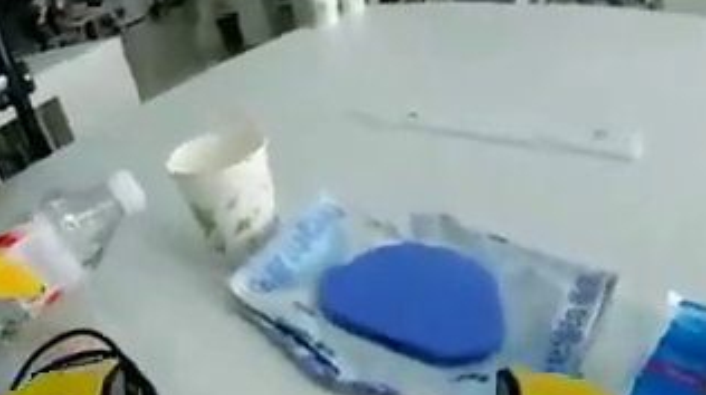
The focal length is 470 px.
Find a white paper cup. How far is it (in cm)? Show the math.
Pixel: (224, 201)
Edge pixels: (192, 212), (269, 168)
Size in the image = √((269 - 192)² + (212 - 168)²) = 89 px
Physical size ≈ 6.1 cm
Distance from the camera = focal length · physical size / size in the image = 470 · 6.1 / 89 = 32.2 cm
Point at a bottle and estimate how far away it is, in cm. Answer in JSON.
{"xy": [65, 237], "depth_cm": 26.5}
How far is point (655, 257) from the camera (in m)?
0.228
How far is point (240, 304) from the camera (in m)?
0.295
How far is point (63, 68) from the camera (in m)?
1.874
